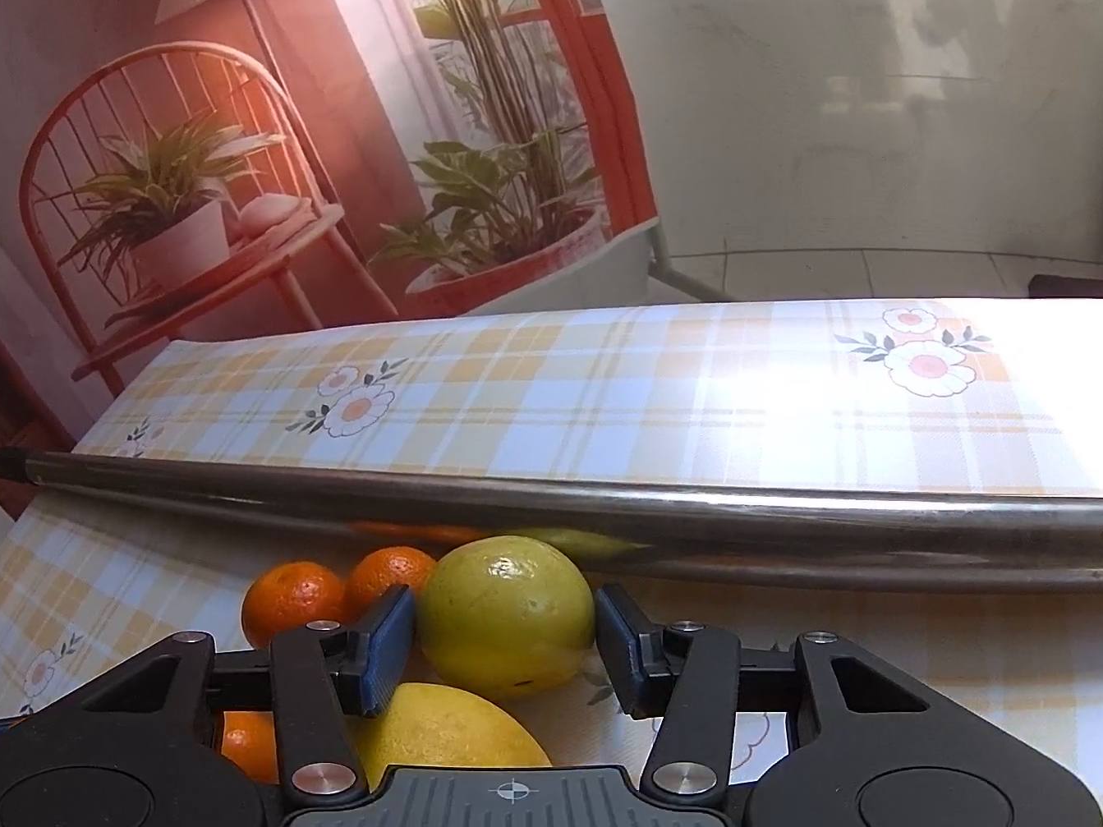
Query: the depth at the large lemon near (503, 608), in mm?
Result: The large lemon near (503, 608) sits about 131 mm away.
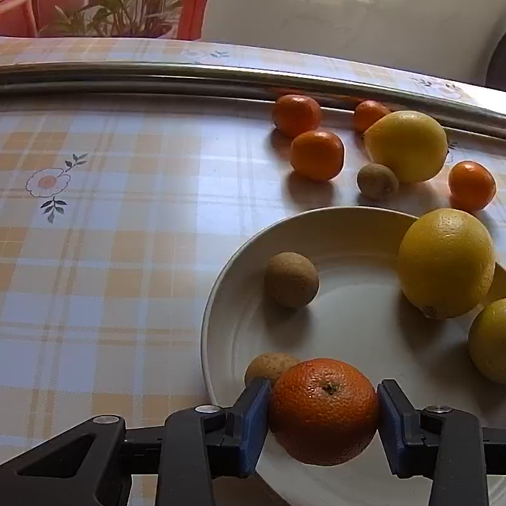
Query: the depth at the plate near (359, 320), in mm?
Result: The plate near (359, 320) sits about 247 mm away.
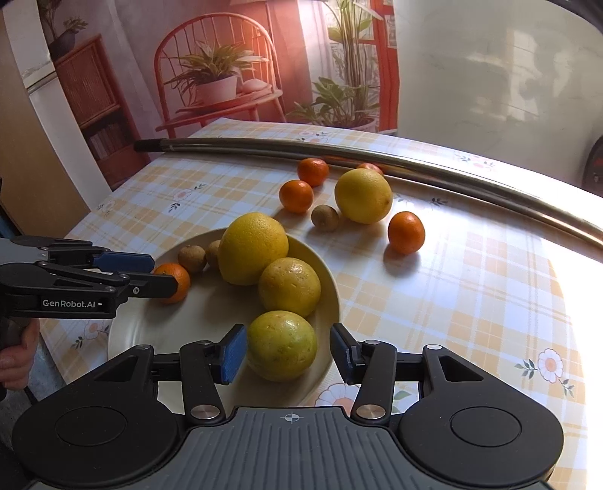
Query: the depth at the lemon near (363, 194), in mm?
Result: The lemon near (363, 194) sits about 250 mm away.
